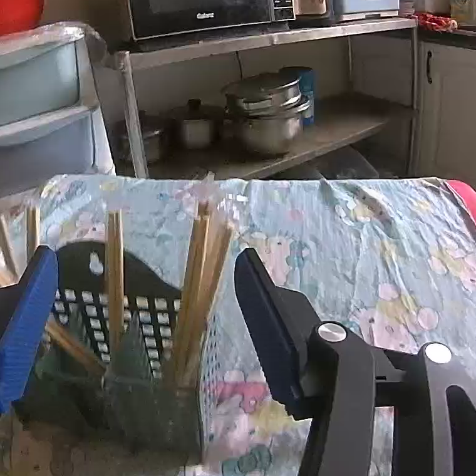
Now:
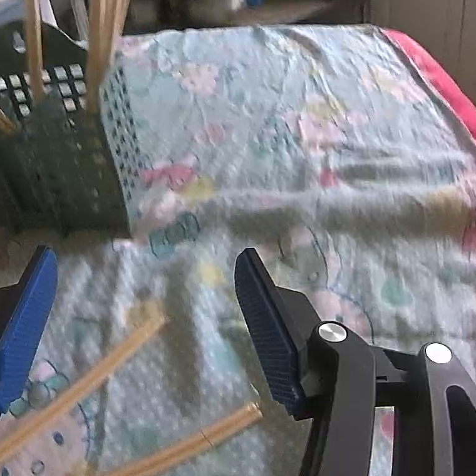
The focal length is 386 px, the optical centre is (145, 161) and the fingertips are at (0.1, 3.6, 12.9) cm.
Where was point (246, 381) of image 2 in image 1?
out of view
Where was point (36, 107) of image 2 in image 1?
[116, 346]
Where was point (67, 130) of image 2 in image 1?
[148, 372]
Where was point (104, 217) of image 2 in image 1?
[177, 444]
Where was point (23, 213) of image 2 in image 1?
[90, 428]
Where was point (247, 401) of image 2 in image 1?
out of view
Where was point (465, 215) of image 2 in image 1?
out of view
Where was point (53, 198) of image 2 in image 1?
[125, 423]
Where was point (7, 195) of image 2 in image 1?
[75, 413]
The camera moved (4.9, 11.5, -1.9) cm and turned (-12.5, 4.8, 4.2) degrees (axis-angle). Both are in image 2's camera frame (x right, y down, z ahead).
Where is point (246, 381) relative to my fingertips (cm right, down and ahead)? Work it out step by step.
Same point in image 1: out of view, so can't triangulate
Estimated depth ≈ 18.2 cm
Right of the camera ≈ 5.6 cm
Down from the camera ≈ 12.1 cm
From the fingertips = (right, down, depth) − fingertips = (5.6, 12.1, 18.2) − (0.1, 3.6, 12.9) = (5.5, 8.5, 5.3) cm
Between the fingers? no
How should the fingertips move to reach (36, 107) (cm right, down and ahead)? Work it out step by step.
Same point in image 1: (116, 346)
Lens distortion: too large to triangulate
Estimated depth ≈ 27.8 cm
Right of the camera ≈ -8.1 cm
Down from the camera ≈ -4.0 cm
From the fingertips = (right, down, depth) − fingertips = (-8.1, -4.0, 27.8) − (0.1, 3.6, 12.9) = (-8.2, -7.6, 14.9) cm
Between the fingers? no
